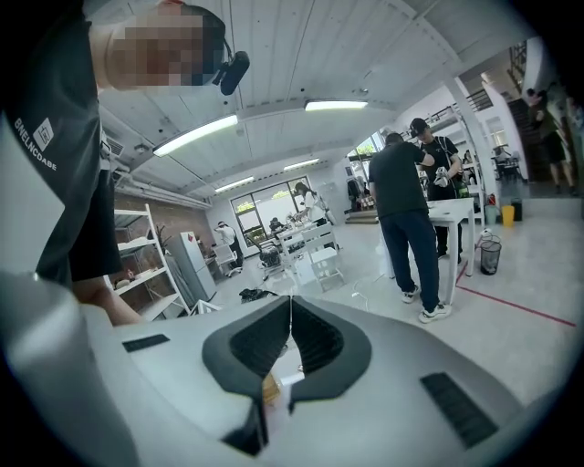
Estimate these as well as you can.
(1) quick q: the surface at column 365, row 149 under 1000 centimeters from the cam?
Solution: Yes.
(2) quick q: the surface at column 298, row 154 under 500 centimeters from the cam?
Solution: Yes.
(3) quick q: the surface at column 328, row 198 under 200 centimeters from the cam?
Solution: No.
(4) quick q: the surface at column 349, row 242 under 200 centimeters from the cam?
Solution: No.
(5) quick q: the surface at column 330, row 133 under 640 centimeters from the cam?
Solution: Yes.
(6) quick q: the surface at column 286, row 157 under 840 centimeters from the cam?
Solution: Yes.
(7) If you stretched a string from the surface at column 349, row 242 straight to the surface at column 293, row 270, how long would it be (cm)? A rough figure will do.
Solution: About 154 centimeters.
